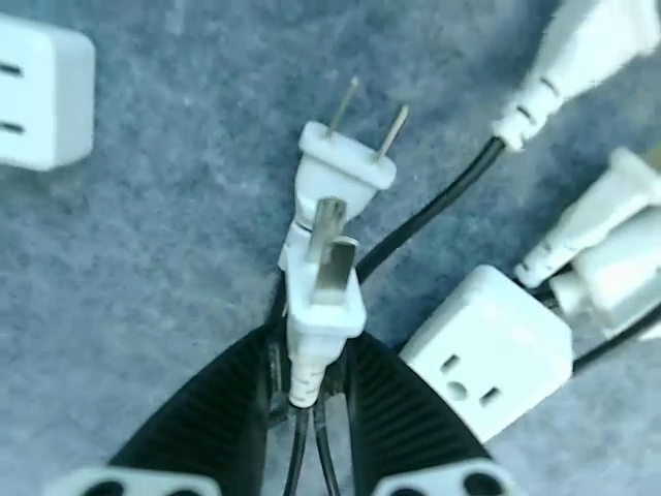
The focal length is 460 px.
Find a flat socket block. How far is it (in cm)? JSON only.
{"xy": [41, 93], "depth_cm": 9.6}
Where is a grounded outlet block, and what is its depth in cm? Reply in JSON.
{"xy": [485, 352], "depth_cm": 11.3}
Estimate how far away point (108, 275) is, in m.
0.133
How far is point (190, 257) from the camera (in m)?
0.131
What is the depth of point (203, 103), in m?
0.115
